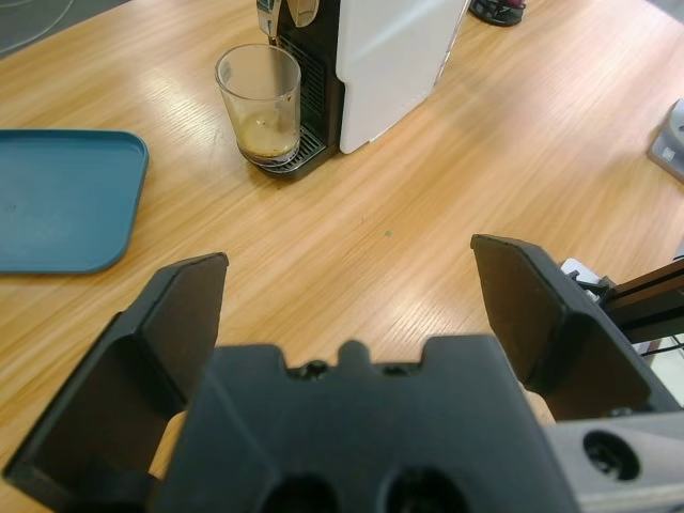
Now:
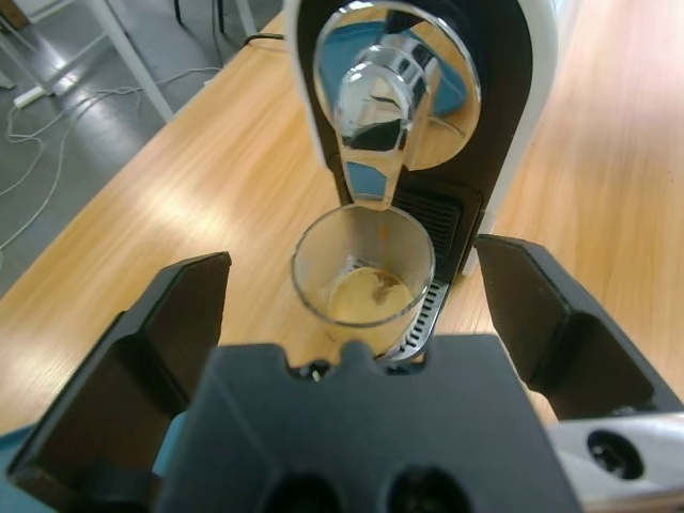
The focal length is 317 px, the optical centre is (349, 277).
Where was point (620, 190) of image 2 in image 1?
[468, 148]
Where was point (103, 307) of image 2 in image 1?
[89, 82]
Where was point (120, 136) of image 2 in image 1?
out of view
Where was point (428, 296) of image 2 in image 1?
[309, 147]
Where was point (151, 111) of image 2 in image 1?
out of view
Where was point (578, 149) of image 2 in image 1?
[460, 115]
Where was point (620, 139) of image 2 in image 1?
[491, 120]
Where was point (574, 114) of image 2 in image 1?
[473, 94]
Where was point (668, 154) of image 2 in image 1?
[514, 140]
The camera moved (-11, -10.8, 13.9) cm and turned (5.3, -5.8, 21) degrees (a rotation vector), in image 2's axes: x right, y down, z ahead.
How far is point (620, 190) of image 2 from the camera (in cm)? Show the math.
Match in image 1: (468, 148)
Lens distortion: small
With the camera's turn undone = (468, 148) rotated by (-5.3, 5.8, -21) degrees = (450, 137)
Parallax in x = 450 - 620 = -170 px
Pixels from centre = 450 - 349 = 101 px
Depth = (focal length * move right - pixels from centre * move ahead) / parallax = (317 * (-11) - 101 * 13.9) / (-170) = (-3487 - 1403.9) / (-170) = -4890.9 / (-170) = 28.8 cm
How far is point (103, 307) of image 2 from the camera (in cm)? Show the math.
Match in image 1: (89, 82)
Lens distortion: small
With the camera's turn undone = (89, 82) rotated by (-5.3, 5.8, -21) degrees = (106, 220)
Parallax in y = 220 - 307 = -87 px
Pixels from centre = 220 - 277 = -57 px
Depth = (focal length * move down - pixels from centre * move ahead) / parallax = (317 * (-10.8) - (-57) * 13.9) / (-87) = (-3423.6 - (-792.3)) / (-87) = -2631.3 / (-87) = 30.2 cm
